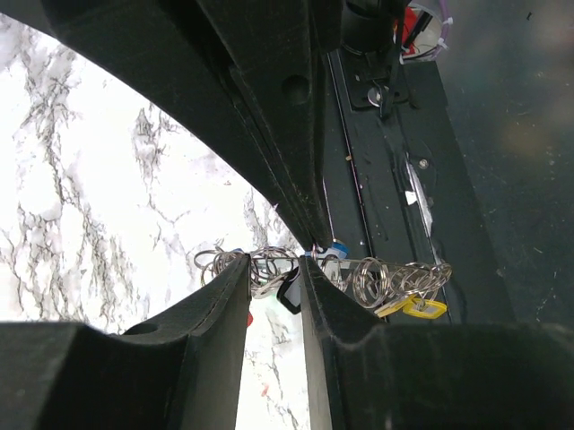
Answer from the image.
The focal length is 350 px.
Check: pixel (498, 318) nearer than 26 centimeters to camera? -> No
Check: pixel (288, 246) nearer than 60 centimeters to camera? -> Yes
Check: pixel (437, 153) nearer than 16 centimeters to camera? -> No
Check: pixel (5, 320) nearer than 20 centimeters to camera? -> No
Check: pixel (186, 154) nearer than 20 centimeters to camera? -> No
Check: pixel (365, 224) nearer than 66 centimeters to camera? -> Yes
